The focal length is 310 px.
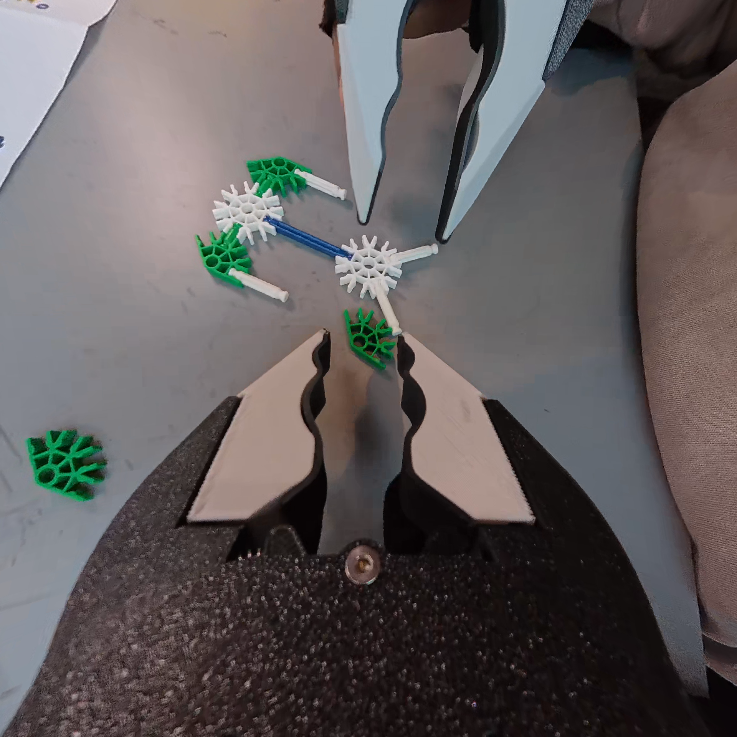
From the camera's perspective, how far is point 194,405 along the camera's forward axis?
15.2 cm

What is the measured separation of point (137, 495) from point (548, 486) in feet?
0.302

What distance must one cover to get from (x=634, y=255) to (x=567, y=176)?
0.070 meters

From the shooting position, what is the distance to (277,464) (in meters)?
0.074

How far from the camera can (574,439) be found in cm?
16.9

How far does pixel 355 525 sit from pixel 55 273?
0.654 ft

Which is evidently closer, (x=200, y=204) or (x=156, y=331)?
(x=156, y=331)

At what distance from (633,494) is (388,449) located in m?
0.134

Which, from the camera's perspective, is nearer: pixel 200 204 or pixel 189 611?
pixel 189 611

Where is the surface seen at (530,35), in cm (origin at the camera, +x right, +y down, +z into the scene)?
(5.7, -11.8, 11.0)

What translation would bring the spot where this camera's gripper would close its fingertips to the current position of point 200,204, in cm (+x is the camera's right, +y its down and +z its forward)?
(-9.8, -8.1, 2.7)

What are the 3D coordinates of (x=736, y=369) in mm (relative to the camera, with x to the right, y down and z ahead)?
(166, 1, 140)

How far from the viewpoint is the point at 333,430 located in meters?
0.157

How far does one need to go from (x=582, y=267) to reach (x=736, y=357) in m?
0.088

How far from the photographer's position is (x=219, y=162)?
18.8 centimetres

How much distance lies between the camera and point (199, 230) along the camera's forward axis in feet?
0.574

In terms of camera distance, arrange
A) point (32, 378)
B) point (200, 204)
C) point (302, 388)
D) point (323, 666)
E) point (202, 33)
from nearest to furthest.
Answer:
point (323, 666) → point (302, 388) → point (32, 378) → point (200, 204) → point (202, 33)

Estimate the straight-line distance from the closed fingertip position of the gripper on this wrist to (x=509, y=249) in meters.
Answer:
0.116

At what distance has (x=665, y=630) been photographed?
0.491 feet

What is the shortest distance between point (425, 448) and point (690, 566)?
189 millimetres

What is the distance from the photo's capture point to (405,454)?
0.078 meters

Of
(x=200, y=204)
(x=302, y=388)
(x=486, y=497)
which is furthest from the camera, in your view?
(x=200, y=204)

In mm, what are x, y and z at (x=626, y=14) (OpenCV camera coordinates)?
(183, -251, 220)

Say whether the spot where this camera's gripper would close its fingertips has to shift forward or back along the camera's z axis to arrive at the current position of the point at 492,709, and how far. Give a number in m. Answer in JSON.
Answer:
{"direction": "back", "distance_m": 0.114}

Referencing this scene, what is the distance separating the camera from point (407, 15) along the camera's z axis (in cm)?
10.8

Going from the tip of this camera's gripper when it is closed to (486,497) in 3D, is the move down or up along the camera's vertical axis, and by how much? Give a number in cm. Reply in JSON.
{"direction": "down", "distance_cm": 4.2}

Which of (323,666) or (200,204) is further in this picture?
(200,204)
